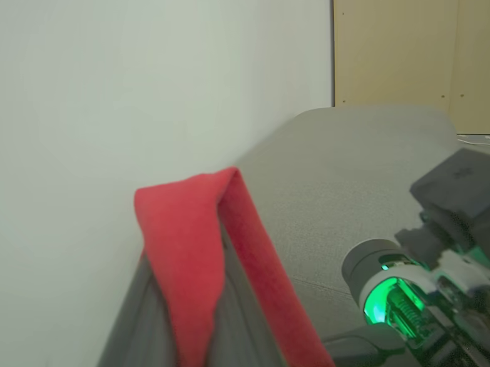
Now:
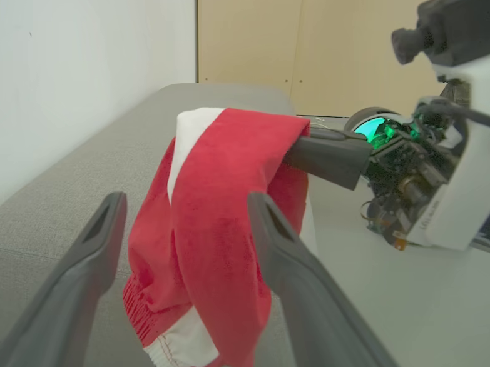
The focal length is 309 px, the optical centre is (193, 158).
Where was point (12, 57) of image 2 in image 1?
[189, 106]
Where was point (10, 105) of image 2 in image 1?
[186, 142]
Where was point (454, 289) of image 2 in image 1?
out of view
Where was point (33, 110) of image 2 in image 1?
[201, 146]
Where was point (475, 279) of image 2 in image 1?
out of view
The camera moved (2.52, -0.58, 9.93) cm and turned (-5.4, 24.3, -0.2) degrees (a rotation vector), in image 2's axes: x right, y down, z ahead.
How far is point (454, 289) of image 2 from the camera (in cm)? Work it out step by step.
Match in image 1: out of view, so can't triangulate
Depth: about 76.8 cm
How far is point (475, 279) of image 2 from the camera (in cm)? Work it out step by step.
Match in image 1: out of view, so can't triangulate
Depth: about 79.1 cm
